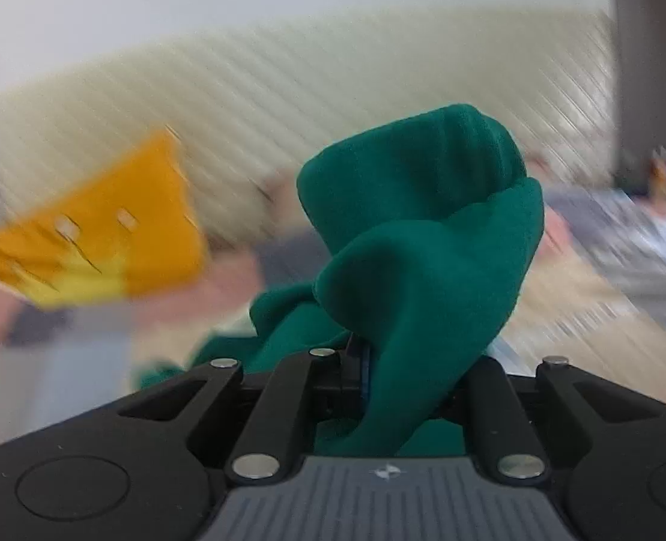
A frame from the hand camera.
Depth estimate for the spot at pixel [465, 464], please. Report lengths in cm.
6.3 centimeters.
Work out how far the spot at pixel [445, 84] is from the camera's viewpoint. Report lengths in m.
1.065 meters.
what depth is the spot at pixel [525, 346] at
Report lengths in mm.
622 millimeters.
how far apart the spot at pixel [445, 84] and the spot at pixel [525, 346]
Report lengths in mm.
734 millimeters.
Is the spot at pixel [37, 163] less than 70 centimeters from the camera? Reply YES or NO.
NO.
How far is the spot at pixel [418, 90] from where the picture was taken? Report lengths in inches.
42.0 inches.
